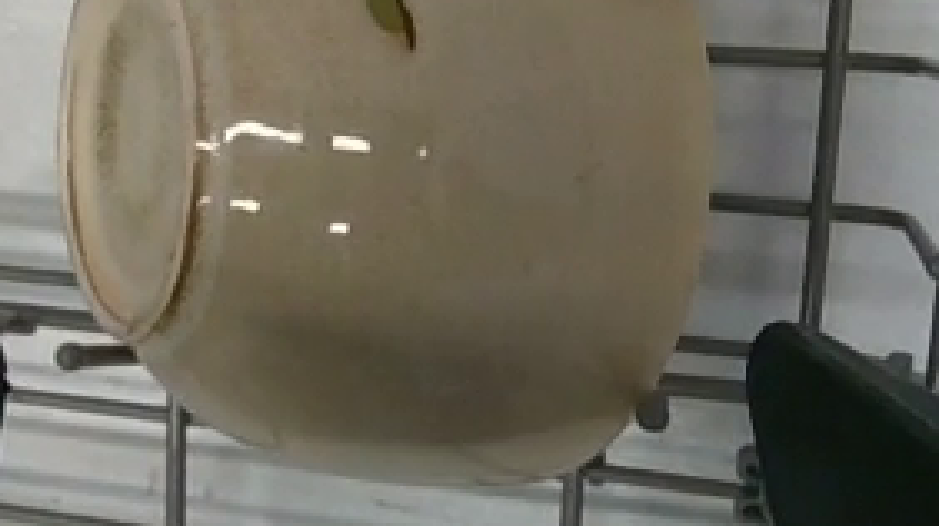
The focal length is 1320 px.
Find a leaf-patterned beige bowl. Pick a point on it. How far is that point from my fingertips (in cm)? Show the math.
Where the fingertips would meet: at (374, 354), depth ≈ 14.9 cm
Leaf-patterned beige bowl: at (411, 128), depth ≈ 16.9 cm
Ahead = object depth - fingertip depth = 16.9 - 14.9 = 2.0 cm
Right of the fingertips ≈ 0.5 cm
Down from the fingertips ≈ -2.7 cm
Distance = √(ahead² + right² + down²) = √(2.0² + 0.5² + (-2.7)²) = 3.4 cm
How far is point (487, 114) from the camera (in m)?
0.170
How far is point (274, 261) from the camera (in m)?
0.174
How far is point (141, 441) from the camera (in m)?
0.330
